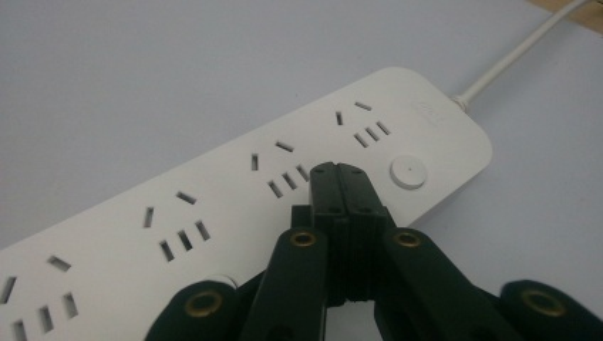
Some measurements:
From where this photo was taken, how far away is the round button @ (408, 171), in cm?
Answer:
12.1 cm.
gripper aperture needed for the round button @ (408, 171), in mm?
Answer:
14 mm.
